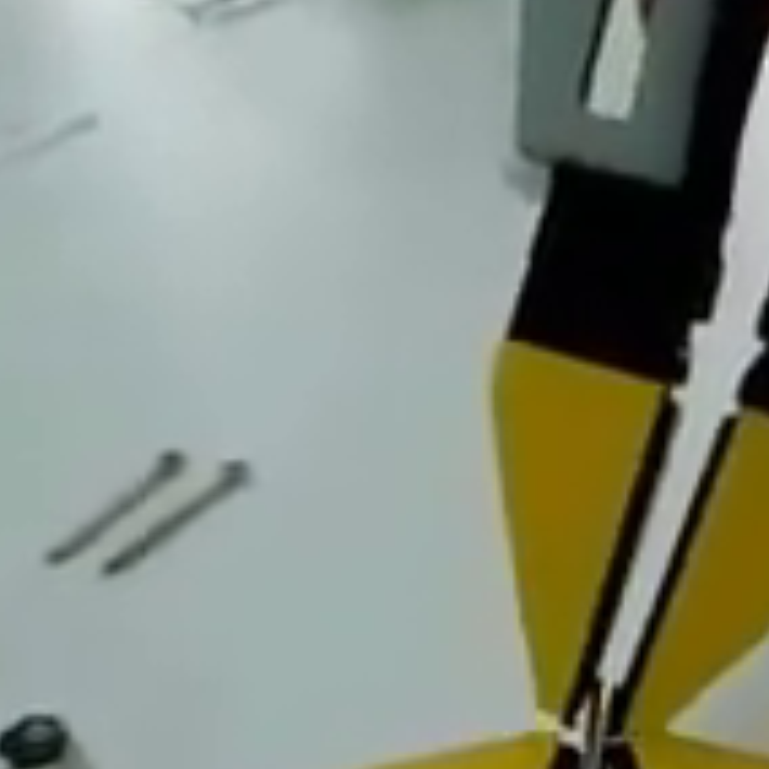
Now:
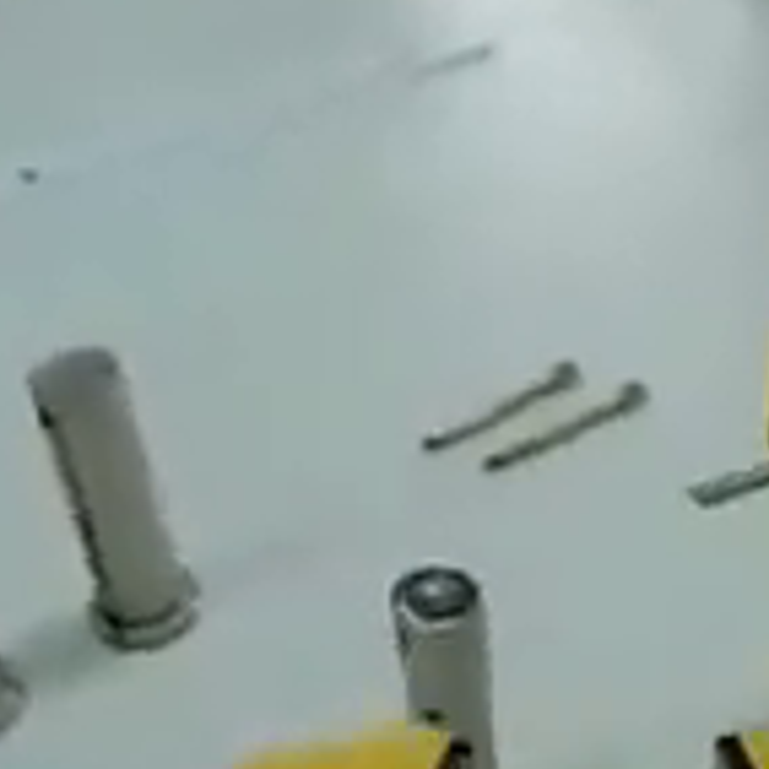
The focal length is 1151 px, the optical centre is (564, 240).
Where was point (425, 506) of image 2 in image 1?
[51, 622]
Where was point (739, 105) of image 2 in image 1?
[330, 142]
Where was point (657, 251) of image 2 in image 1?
[256, 314]
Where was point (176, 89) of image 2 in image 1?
out of view
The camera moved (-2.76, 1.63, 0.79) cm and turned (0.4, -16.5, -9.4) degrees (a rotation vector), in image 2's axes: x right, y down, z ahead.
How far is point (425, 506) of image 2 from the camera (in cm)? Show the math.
Match in image 1: (51, 622)
Lens distortion: too large to triangulate
Depth by eye ~ 27.2 cm
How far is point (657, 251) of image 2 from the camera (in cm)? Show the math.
Match in image 1: (256, 314)
Lens distortion: too large to triangulate
Depth by eye ~ 39.1 cm
